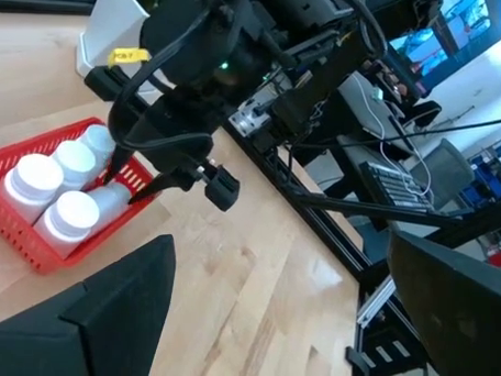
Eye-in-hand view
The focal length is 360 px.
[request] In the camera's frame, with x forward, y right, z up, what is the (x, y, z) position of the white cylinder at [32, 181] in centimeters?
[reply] (28.6, -17.4, 0.0)
